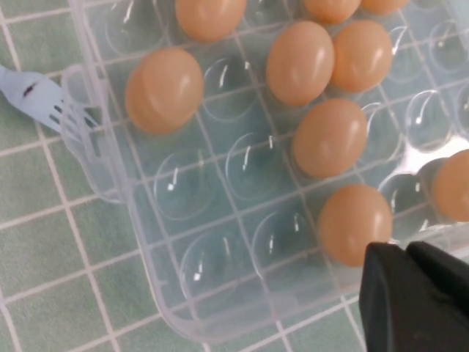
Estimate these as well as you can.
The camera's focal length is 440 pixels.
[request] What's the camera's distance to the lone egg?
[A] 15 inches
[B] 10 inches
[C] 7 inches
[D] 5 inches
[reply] B
